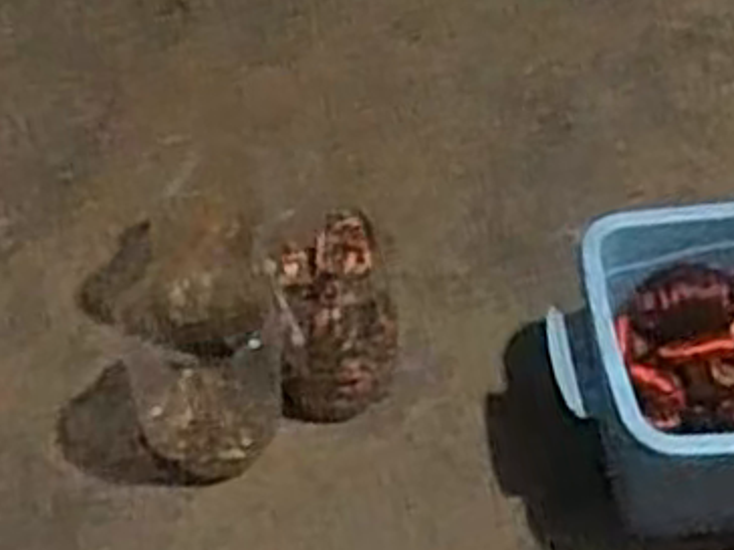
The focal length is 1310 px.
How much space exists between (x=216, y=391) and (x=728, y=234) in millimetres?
385

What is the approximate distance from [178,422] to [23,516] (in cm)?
13.2

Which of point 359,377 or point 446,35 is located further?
point 446,35

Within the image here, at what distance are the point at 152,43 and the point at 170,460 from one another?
0.494 metres

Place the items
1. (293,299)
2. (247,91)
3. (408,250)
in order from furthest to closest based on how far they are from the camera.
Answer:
(247,91) → (408,250) → (293,299)

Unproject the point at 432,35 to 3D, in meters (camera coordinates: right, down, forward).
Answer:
(0.064, -0.236, 1.281)

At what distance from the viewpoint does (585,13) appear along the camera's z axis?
4.143 feet

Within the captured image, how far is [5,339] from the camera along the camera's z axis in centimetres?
109.5

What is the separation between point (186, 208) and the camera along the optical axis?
3.576 feet

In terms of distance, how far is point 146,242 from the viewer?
3.644 ft

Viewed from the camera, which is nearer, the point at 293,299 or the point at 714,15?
the point at 293,299

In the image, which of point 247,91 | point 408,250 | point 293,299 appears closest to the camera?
point 293,299

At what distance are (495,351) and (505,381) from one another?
0.029 m

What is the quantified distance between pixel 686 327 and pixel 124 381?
42.4cm

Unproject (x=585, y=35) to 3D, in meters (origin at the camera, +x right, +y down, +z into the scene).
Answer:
(0.211, -0.231, 1.244)

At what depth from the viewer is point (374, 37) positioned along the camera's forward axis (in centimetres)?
128.5

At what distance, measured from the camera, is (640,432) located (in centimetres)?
82.6

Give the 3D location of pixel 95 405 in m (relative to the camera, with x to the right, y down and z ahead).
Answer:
(-0.202, 0.097, 1.017)

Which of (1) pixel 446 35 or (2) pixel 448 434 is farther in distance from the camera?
(1) pixel 446 35

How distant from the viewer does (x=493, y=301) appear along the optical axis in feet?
3.551

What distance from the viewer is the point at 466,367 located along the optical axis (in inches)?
39.89

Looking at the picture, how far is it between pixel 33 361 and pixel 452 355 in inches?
13.06

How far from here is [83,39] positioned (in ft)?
4.331
